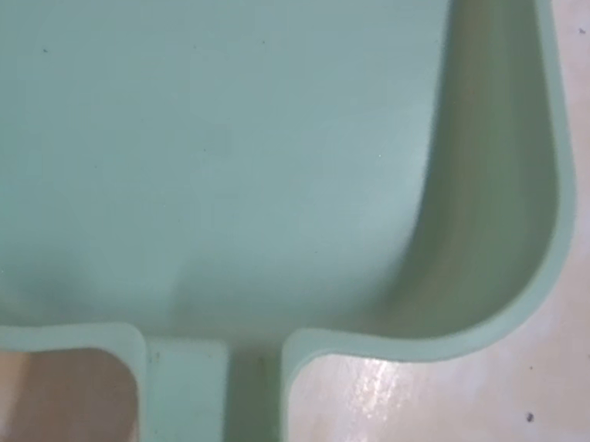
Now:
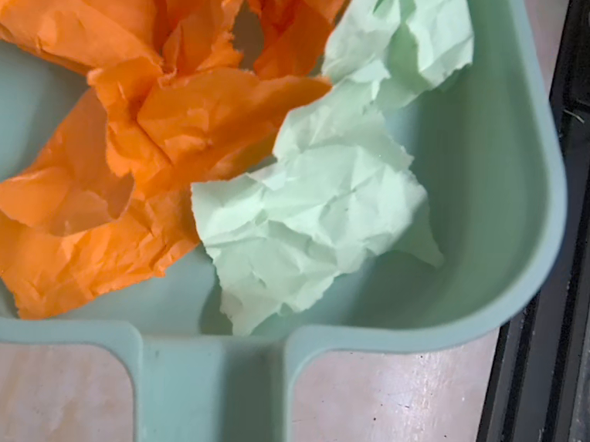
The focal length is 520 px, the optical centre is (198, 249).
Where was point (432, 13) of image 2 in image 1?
out of view
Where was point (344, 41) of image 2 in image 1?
out of view
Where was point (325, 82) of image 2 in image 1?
out of view
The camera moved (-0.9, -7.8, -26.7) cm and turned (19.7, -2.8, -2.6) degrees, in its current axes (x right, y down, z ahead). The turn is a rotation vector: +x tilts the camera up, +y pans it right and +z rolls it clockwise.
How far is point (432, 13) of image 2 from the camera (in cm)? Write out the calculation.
In image 1: out of view, so can't triangulate
Depth: about 12.4 cm
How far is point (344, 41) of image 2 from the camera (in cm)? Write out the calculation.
In image 1: out of view, so can't triangulate
Depth: about 11.9 cm
